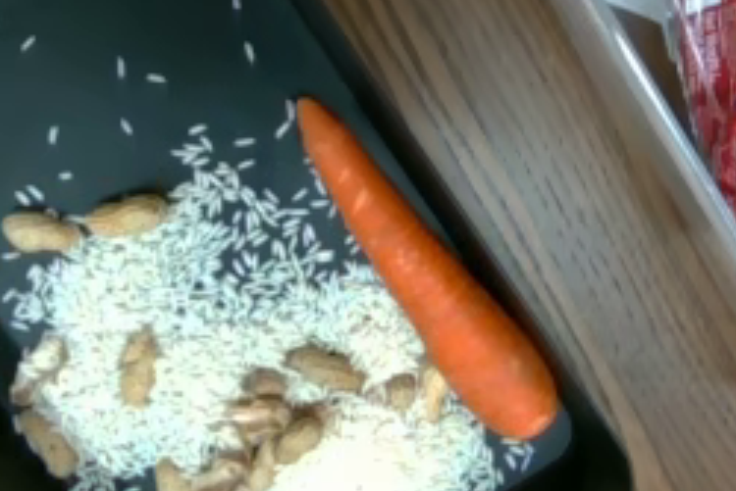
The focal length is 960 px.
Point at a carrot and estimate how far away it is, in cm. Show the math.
Location: (484, 354)
Opposite edges: (301, 125), (543, 429)
Span in pixels = sqrt((543 - 301)^2 + (429 - 125)^2) = 389 px
True span: about 12.8 cm
Depth = focal length * true span / span in pixels = 960 * 12.8 / 389 = 31.6 cm
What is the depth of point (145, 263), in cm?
32.9
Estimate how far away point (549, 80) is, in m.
0.323
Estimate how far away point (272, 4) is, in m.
0.314
